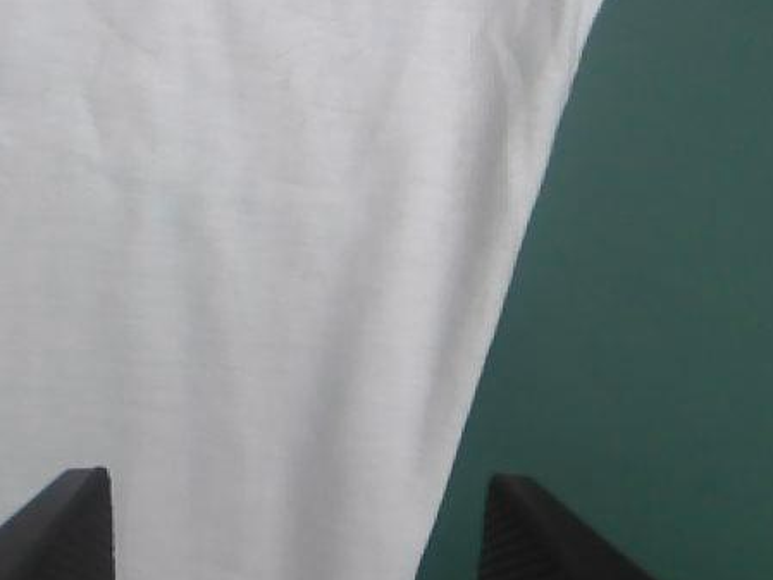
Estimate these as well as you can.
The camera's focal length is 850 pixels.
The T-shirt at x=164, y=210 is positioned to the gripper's left.
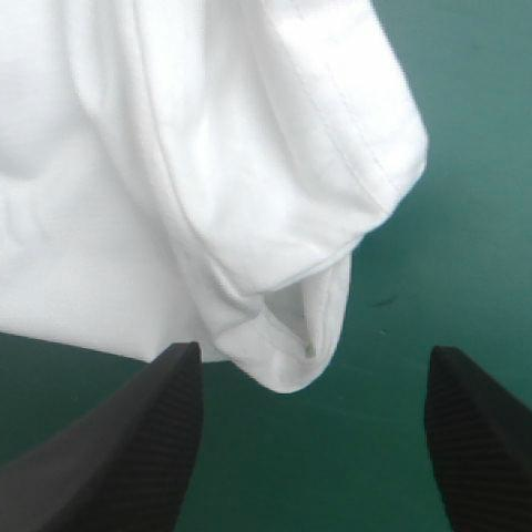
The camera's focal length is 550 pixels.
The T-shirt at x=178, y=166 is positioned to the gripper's left.
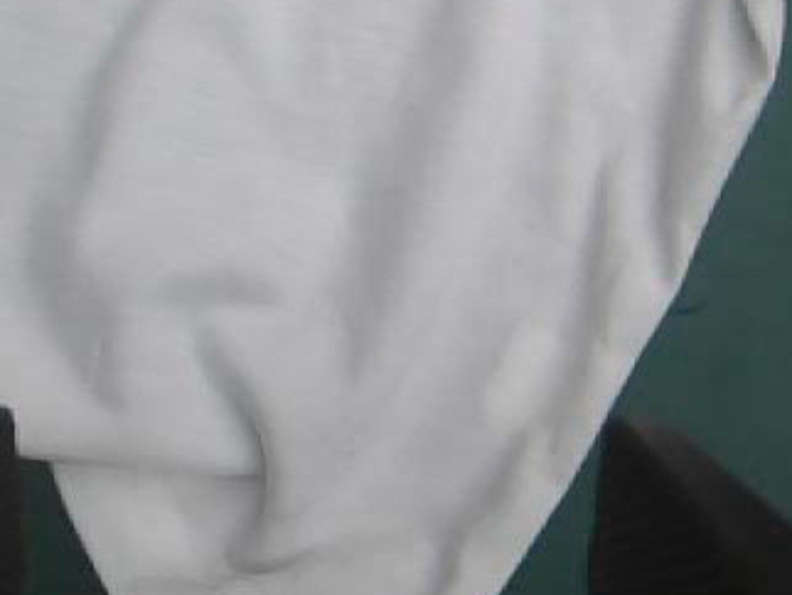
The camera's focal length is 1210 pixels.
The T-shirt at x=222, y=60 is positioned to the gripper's left.
